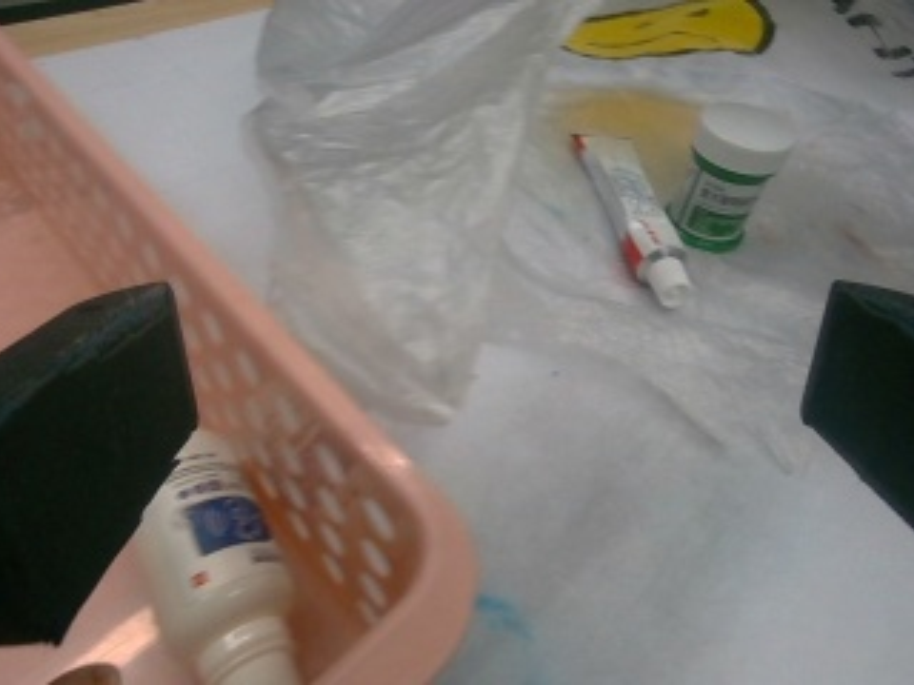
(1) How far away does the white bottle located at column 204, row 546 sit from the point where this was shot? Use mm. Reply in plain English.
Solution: The camera is 142 millimeters from the white bottle located at column 204, row 546.
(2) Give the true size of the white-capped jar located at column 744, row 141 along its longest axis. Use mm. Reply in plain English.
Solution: Roughly 64 millimeters.
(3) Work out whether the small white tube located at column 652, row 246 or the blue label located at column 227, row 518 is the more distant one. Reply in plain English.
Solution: The farther one is the small white tube.
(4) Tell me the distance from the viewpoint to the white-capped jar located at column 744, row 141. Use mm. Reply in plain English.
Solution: Around 251 millimeters.
